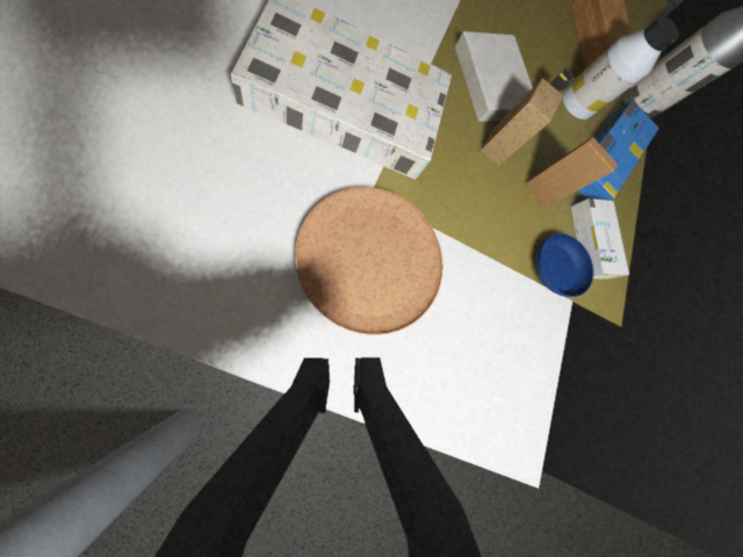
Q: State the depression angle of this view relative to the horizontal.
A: 71°
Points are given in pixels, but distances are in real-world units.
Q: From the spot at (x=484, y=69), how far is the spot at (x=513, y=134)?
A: 10 centimetres
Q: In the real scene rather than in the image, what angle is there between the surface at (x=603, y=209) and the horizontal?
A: 0°
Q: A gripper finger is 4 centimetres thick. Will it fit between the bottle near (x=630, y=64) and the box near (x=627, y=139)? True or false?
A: false
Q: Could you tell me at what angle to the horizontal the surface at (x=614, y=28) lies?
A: 0°
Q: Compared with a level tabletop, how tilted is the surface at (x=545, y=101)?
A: 0°
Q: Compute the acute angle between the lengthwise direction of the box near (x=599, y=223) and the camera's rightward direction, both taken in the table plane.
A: 87°
